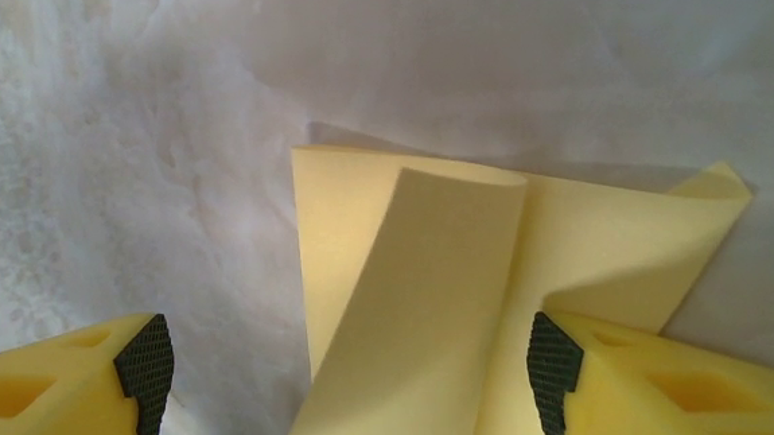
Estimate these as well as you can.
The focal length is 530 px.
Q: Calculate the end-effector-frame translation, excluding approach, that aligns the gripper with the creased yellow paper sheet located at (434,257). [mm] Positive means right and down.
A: 17, -3
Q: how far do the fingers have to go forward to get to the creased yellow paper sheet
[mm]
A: 19
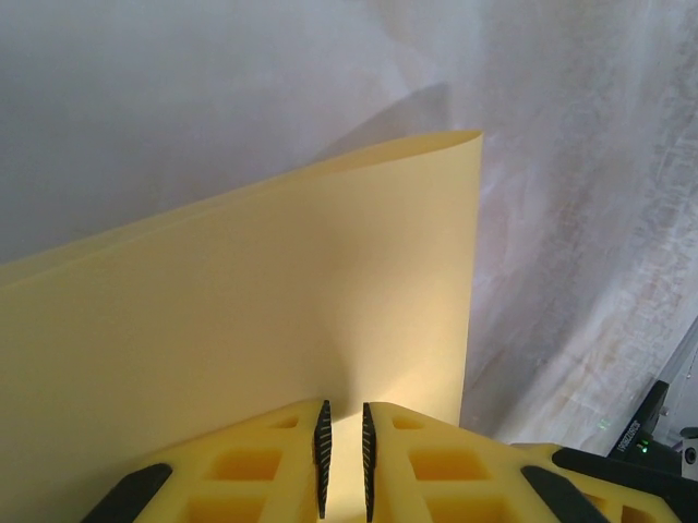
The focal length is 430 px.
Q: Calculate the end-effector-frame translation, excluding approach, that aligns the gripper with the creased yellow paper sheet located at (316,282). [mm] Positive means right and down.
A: -5, -34
